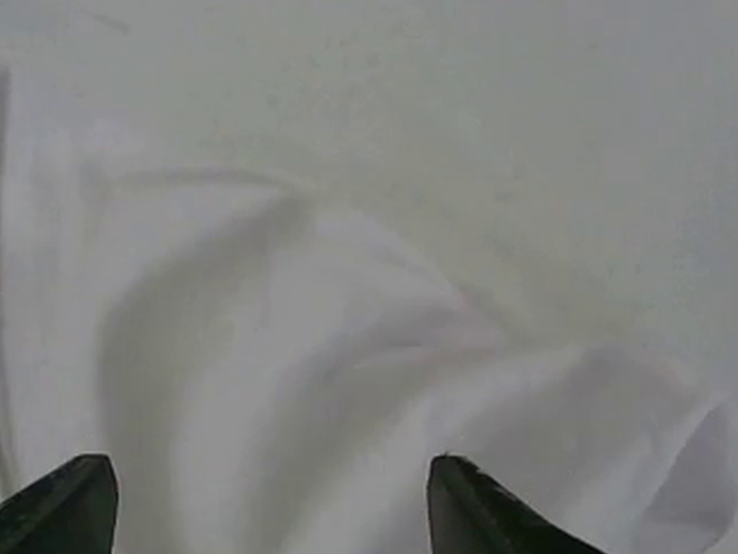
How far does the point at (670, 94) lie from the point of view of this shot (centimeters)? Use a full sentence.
The distance between the lens and the point at (670, 94) is 51.7 cm.
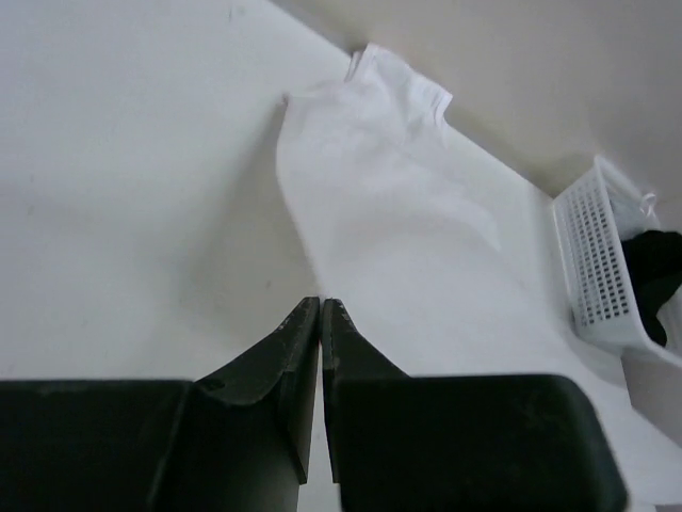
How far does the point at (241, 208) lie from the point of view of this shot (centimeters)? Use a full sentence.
The distance between the lens and the point at (241, 208) is 38.4 cm.
